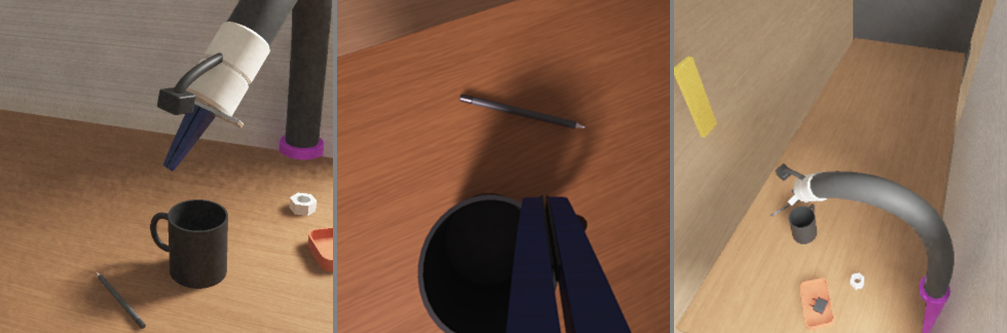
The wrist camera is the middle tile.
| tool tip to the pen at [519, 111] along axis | 18.6 centimetres. |
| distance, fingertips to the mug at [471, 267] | 19.5 centimetres. |
